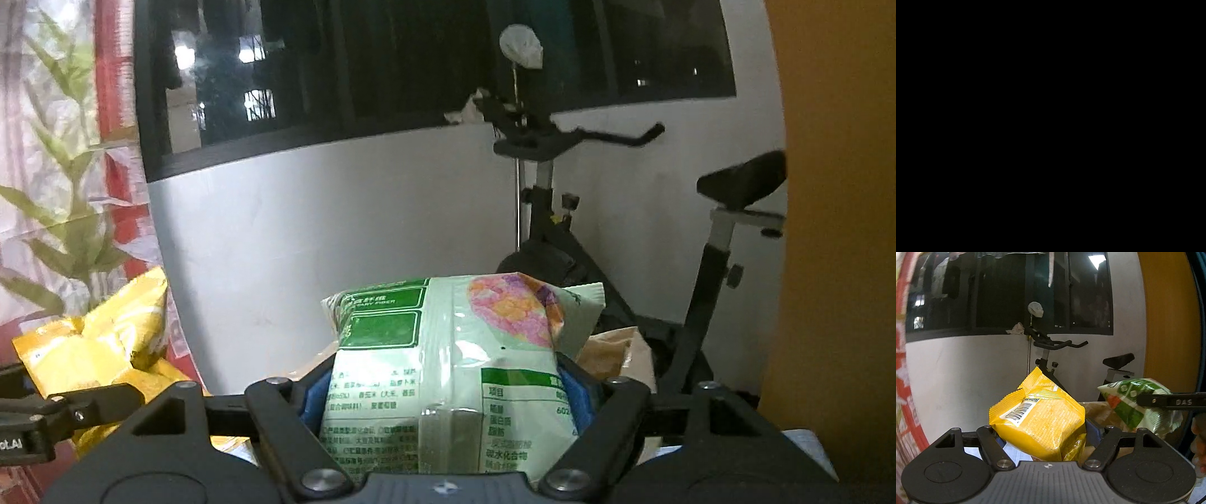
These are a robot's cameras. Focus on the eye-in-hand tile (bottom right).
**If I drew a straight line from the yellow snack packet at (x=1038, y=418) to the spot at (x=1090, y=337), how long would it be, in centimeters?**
130.0 cm

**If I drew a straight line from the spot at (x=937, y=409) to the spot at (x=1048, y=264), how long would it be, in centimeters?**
197.2 cm

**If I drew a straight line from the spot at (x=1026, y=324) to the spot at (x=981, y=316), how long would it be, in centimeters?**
58.3 cm

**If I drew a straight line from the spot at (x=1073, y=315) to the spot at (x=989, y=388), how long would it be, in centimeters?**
109.4 cm

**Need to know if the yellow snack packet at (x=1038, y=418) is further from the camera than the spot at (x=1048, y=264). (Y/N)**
N

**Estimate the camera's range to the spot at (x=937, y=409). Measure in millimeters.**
829 mm

